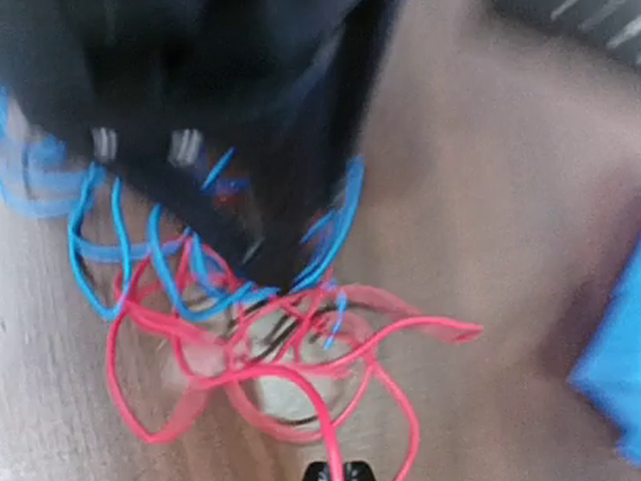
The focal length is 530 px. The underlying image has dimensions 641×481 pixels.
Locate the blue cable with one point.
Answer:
(109, 253)

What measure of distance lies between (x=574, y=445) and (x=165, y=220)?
201 millimetres

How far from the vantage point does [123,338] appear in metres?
0.177

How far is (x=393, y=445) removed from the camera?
0.637ft

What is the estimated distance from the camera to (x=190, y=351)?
0.182 m

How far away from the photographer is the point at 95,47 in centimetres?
7.2

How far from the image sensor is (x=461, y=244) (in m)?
0.217

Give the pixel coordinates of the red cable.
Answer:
[203, 373]

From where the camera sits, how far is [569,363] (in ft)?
0.724

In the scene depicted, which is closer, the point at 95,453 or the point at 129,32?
the point at 129,32

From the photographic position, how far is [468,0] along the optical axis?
245 millimetres

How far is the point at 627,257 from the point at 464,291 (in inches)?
4.02

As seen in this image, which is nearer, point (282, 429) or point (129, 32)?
point (129, 32)

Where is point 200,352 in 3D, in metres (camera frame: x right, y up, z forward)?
(-0.042, -0.040, 0.183)

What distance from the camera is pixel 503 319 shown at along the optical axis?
0.709 feet

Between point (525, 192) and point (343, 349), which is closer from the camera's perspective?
point (343, 349)

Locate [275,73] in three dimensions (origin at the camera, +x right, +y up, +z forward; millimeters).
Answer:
(-7, 26, 81)

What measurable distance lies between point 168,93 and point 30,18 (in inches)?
1.09

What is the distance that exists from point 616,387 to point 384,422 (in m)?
0.088
